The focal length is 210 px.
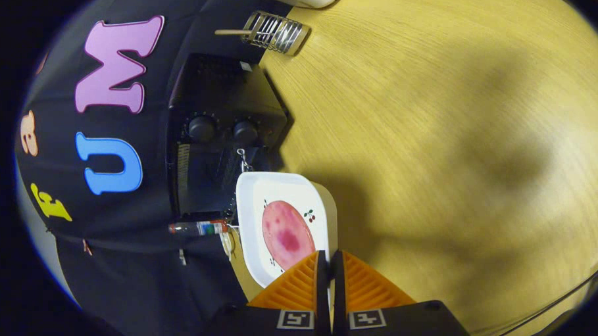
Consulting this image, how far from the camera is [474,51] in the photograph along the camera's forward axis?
4.26 inches

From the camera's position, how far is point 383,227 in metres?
0.21

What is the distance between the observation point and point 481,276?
4.44 inches

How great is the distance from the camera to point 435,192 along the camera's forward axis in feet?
0.53

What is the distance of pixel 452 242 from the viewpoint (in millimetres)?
148

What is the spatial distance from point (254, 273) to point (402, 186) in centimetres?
23.6

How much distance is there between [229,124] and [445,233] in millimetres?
306

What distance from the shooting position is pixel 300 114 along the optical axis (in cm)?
30.5

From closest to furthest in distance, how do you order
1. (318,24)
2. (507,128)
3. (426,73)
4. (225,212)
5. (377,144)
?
(507,128) → (426,73) → (377,144) → (318,24) → (225,212)

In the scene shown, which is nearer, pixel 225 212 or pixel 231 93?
pixel 231 93

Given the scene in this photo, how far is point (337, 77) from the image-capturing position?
0.24 m

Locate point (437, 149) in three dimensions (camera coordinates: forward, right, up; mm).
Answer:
(156, 119, 18)

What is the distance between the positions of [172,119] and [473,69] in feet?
1.14

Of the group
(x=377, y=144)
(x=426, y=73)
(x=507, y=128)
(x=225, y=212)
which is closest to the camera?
(x=507, y=128)

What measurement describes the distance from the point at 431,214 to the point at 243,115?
0.892 ft

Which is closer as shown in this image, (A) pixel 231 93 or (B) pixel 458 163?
(B) pixel 458 163

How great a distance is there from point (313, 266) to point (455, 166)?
0.482 feet

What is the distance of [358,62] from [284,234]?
0.795 feet

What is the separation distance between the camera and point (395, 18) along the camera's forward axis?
0.17 m

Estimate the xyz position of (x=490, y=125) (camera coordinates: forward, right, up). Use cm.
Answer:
(11.6, 15.4, 3.9)

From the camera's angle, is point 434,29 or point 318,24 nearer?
point 434,29

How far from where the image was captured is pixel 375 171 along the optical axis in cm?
20.8

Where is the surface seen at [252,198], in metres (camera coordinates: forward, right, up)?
(0.279, -0.063, -0.047)
